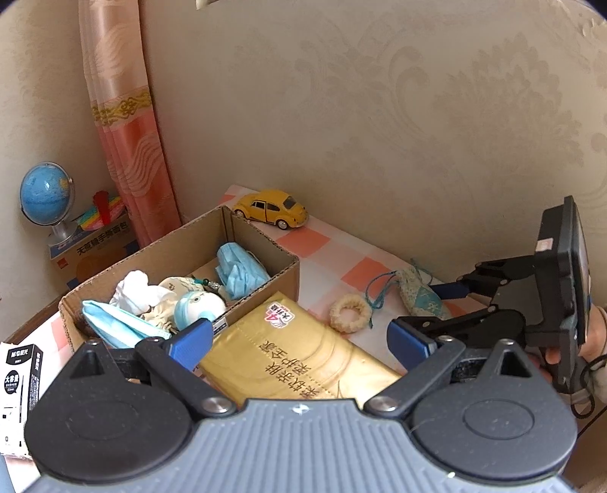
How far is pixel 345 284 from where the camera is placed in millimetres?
329

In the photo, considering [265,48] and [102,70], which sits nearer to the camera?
[265,48]

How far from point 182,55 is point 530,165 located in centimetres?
62.3

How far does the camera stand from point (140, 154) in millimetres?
647

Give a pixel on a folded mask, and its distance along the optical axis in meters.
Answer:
(114, 322), 0.190 meters

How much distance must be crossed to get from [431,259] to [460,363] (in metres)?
0.282

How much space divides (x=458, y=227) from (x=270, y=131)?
0.304 metres

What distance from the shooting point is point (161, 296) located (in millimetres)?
269

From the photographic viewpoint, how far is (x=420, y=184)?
0.294 metres

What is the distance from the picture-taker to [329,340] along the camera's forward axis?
20.6 centimetres

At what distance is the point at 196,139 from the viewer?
570mm

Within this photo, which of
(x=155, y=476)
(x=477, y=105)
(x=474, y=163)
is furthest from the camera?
(x=474, y=163)

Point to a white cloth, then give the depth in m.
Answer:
[139, 290], 0.248 m

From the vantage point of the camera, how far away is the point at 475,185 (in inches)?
9.71

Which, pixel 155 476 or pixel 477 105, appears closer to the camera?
pixel 155 476

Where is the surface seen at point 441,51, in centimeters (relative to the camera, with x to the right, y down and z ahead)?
(13.6, -19.6, 19.3)

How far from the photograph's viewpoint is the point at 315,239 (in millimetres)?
395

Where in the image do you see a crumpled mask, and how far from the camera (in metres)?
[237, 269], 0.279 metres

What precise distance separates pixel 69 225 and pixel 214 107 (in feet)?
2.560

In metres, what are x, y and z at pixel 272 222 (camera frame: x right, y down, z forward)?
(-0.041, -0.048, 0.417)

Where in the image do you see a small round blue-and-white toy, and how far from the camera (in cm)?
(197, 307), 22.9 cm
